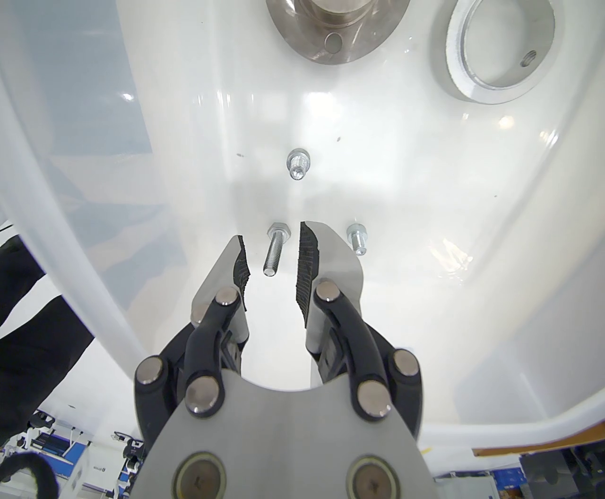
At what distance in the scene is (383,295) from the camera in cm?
17.8

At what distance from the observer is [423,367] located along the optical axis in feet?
0.79

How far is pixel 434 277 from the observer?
0.16 m

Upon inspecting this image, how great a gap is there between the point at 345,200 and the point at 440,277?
0.312ft

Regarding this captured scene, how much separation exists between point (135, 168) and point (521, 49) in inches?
7.98

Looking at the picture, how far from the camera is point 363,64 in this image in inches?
3.77

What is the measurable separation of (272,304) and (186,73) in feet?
0.55

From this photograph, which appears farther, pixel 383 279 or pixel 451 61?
pixel 383 279

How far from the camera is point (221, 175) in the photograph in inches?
5.26

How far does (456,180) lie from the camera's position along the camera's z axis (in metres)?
0.12

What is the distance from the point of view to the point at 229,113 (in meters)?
0.11

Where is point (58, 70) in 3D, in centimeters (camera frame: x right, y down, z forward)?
(-11.9, -8.8, 10.6)

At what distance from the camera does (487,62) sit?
0.290 feet

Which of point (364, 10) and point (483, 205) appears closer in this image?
point (364, 10)

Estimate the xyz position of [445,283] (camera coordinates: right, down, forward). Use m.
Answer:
(0.115, 0.032, 0.164)

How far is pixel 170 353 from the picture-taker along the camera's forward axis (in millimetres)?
74

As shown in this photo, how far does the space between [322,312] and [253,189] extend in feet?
0.28

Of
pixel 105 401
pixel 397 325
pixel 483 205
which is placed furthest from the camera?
pixel 105 401

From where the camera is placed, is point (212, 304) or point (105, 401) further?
point (105, 401)

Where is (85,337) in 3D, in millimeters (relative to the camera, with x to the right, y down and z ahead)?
(-569, 269, 611)

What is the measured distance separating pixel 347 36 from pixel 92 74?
0.406ft

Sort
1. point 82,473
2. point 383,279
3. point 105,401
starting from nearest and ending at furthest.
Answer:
point 383,279
point 105,401
point 82,473

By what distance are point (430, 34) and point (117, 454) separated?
5.59 metres
